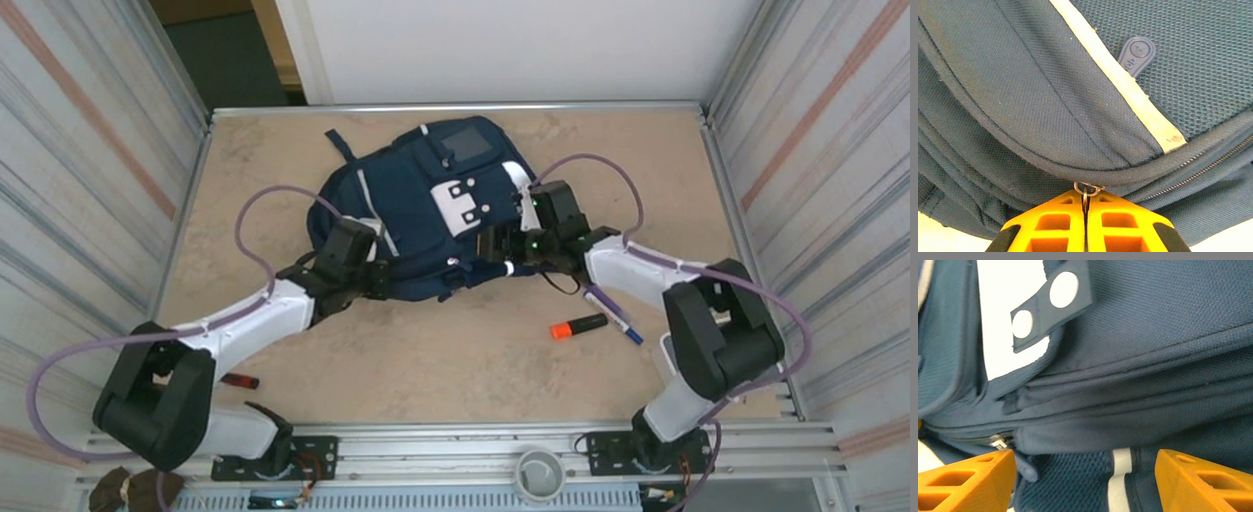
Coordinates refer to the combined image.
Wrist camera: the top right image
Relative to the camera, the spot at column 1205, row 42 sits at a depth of 3.3 inches.
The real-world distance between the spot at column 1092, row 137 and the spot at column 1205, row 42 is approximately 2.4 inches.
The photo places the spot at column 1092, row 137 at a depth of 3.1 inches.
